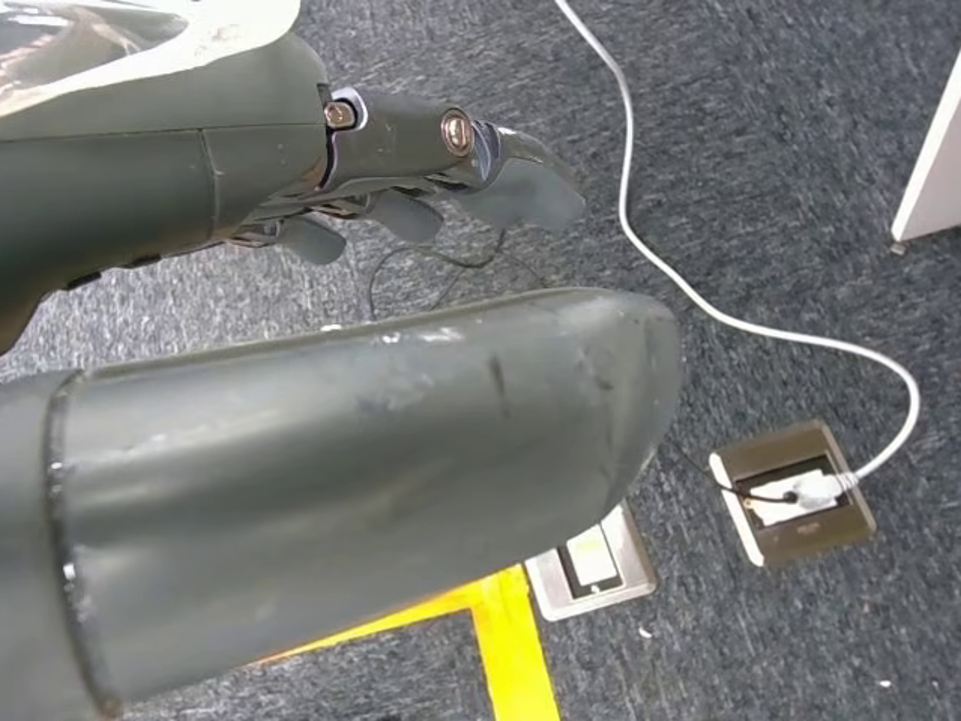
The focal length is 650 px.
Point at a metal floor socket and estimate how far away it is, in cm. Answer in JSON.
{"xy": [593, 571], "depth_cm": 65.8}
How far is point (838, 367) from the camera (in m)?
0.66
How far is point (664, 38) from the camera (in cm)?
81.0
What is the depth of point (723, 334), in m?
0.69
